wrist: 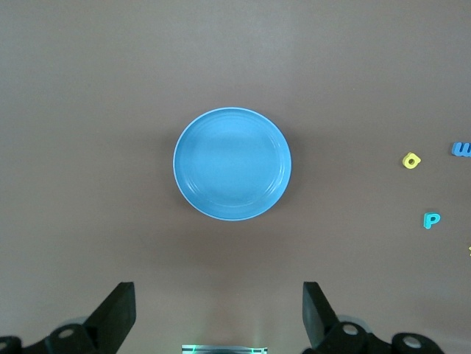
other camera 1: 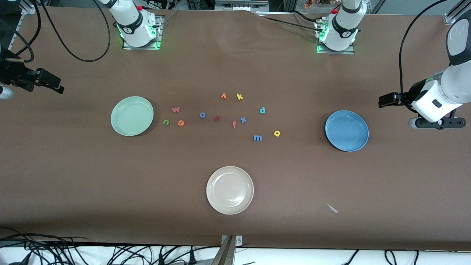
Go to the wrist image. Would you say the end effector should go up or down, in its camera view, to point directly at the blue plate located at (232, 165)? up
